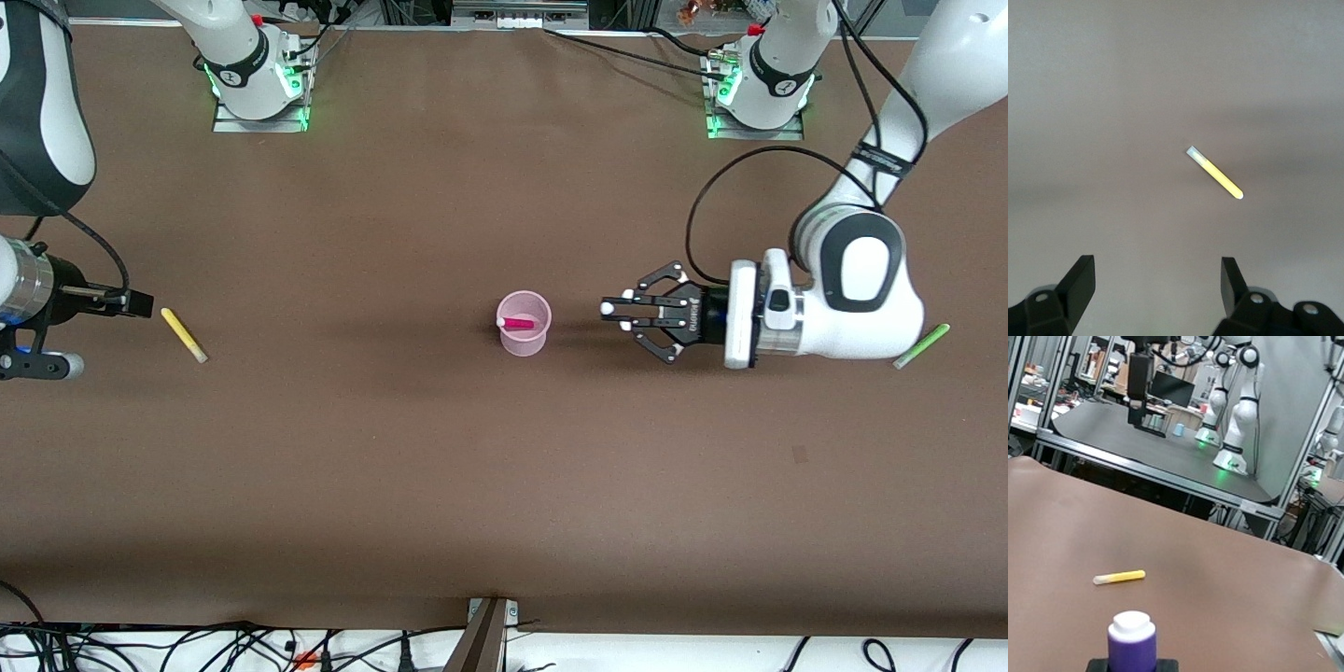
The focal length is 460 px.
- estimated depth of point (x=1074, y=546) (meters): 1.01
- range to point (x=1280, y=421) (meters): 2.72
- point (x=1272, y=576) camera distance (meters): 1.29
- distance from point (x=1319, y=392) to point (x=1036, y=451) (meters): 1.43
- est. distance point (x=1272, y=576) to point (x=1136, y=590) (meters): 0.51
